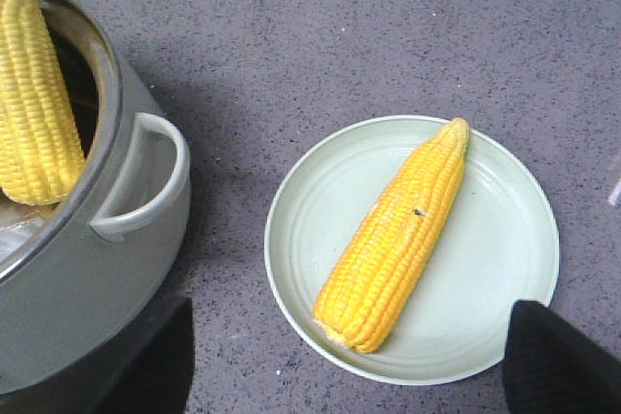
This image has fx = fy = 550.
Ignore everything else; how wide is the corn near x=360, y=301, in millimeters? About 46 millimeters across.
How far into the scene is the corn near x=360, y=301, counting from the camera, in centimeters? Approximately 32.7 centimeters.
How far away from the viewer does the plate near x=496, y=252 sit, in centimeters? Depth: 37.8 centimeters.
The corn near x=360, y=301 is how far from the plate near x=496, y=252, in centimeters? I'd say 10.9 centimeters.
